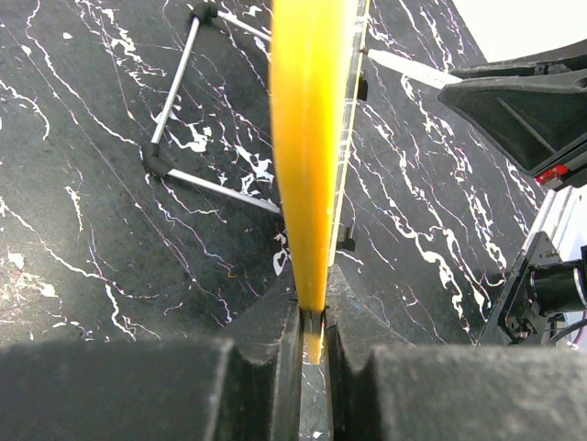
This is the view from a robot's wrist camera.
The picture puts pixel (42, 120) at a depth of 9.4 inches.
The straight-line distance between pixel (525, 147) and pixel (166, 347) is 10.5 inches.
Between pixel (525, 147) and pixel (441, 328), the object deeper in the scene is pixel (441, 328).
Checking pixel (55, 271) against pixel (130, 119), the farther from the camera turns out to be pixel (130, 119).
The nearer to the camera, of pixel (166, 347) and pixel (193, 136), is pixel (166, 347).
